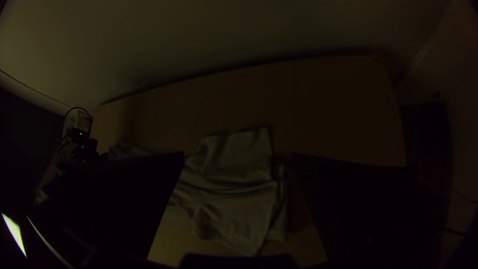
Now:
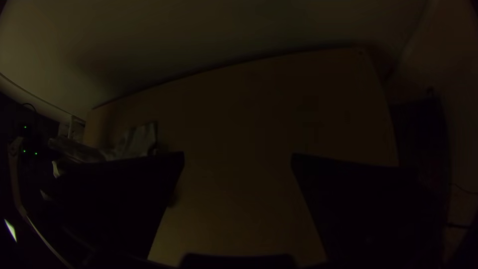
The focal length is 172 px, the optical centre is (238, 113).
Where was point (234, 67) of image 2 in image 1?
[252, 69]
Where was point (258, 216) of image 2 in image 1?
[274, 218]
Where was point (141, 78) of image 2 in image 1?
[152, 76]
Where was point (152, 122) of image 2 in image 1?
[165, 122]
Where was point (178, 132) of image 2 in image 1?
[193, 134]
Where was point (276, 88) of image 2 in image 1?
[295, 92]
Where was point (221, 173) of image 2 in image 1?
[239, 176]
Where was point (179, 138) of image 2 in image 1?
[195, 140]
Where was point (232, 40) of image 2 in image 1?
[250, 40]
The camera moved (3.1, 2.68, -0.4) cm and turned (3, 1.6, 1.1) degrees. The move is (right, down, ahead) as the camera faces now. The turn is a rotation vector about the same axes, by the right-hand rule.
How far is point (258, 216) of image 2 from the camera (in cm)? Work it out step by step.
Same point in image 1: (274, 218)
Lens distortion: too large to triangulate
Depth by eye ≈ 29.6 cm
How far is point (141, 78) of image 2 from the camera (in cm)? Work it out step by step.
Same point in image 1: (152, 76)
Lens distortion: too large to triangulate
Depth by eye ≈ 50.7 cm
